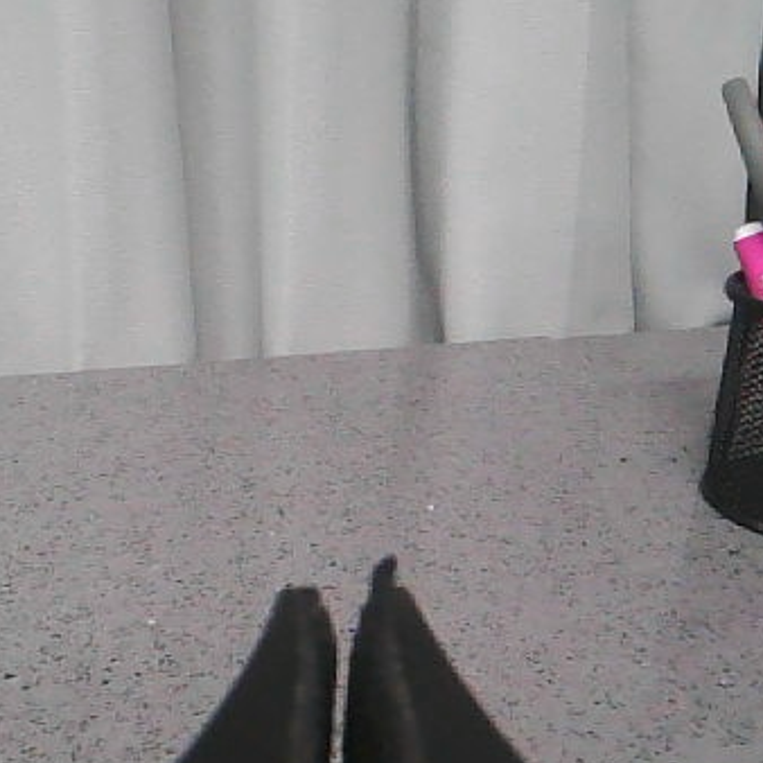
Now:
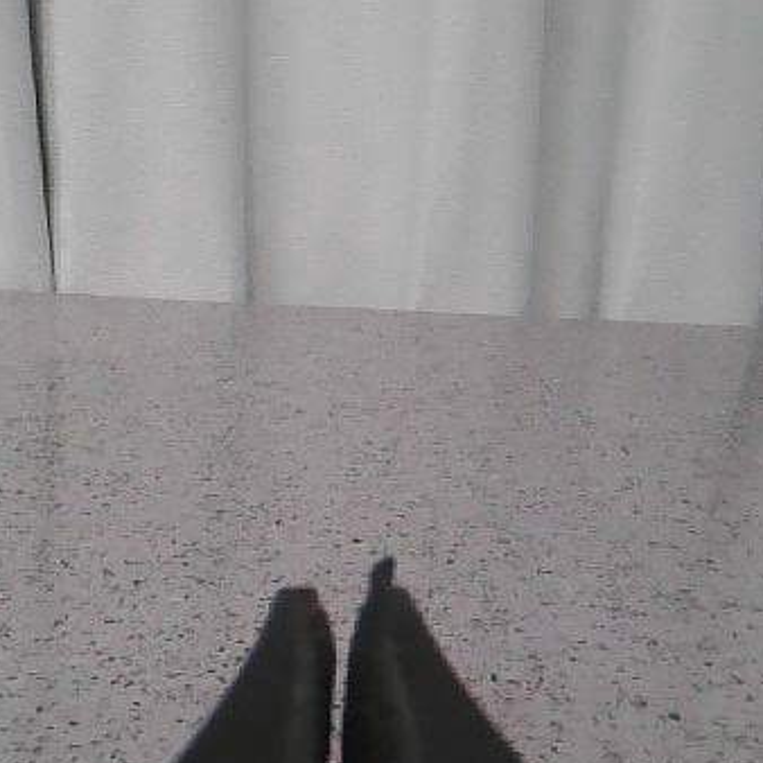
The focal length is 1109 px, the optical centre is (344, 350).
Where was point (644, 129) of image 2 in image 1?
[282, 173]
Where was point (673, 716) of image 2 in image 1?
out of view
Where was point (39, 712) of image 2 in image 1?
out of view
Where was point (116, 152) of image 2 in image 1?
out of view
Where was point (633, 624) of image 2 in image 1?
hidden
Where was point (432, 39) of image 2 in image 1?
[58, 101]
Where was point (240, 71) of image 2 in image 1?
out of view
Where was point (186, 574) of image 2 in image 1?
out of view
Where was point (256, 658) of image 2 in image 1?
on the gripper
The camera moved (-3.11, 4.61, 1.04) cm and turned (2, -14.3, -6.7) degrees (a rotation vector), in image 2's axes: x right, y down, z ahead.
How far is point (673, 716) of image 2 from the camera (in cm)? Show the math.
Same point in image 1: out of view, so can't triangulate
Depth ≈ 28.3 cm
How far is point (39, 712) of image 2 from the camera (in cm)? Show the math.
Same point in image 1: out of view, so can't triangulate
Depth ≈ 27.4 cm
